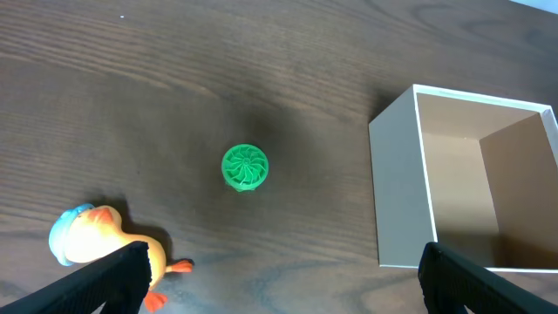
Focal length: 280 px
Tell me the gap between the fingertips and the yellow duck toy at 85,236. A rough figure will do. Reply in plain English.
23 cm, roughly.
What's the lateral misalignment of the box at 464,145 relative to the jaws? A rough figure will do. Reply in plain English.
For the box at 464,145: 27 cm right.
Give the distance from the end effector fingertips to the green round toy at 245,166. A rough figure will do. Reply in plain English.
approx 22 cm
Along the approach axis only, how far from the fingertips to the box at 464,145? A rough figure will do. Reply in plain English.
The box at 464,145: 31 cm.
